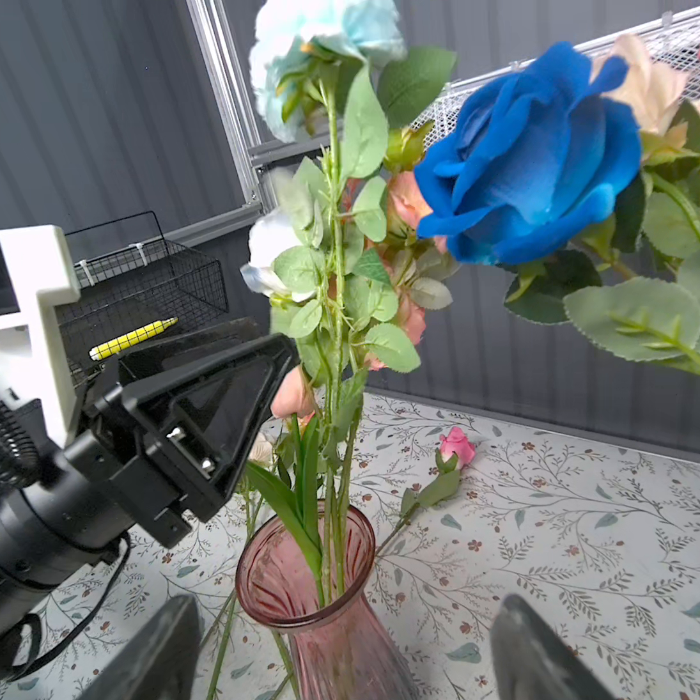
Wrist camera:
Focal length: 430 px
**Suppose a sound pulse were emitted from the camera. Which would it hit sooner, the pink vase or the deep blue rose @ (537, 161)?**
the deep blue rose

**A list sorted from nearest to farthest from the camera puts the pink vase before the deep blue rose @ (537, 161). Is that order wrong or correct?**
wrong

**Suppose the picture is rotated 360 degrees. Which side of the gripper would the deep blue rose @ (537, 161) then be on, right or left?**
right

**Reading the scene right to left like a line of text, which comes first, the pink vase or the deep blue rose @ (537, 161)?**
the deep blue rose

